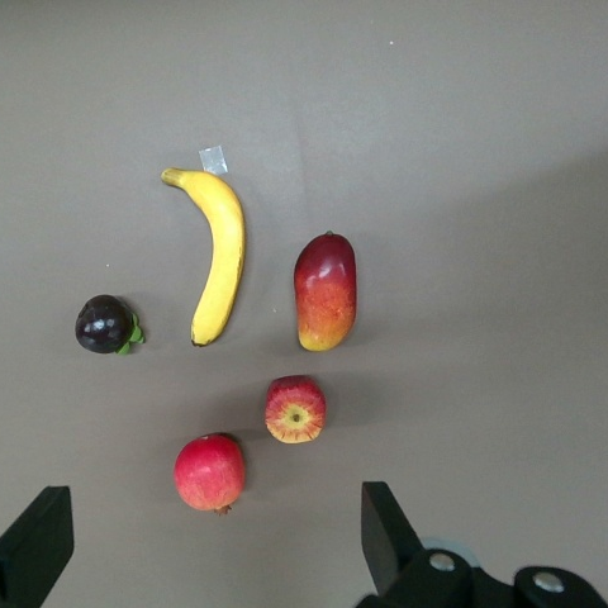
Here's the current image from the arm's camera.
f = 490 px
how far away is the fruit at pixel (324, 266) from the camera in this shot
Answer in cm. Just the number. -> 47.6
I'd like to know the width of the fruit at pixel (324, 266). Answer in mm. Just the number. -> 58
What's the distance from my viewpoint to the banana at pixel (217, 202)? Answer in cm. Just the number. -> 49.4
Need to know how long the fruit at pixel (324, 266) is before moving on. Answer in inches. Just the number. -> 4.5
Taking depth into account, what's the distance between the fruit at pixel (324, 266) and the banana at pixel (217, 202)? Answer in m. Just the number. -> 0.126
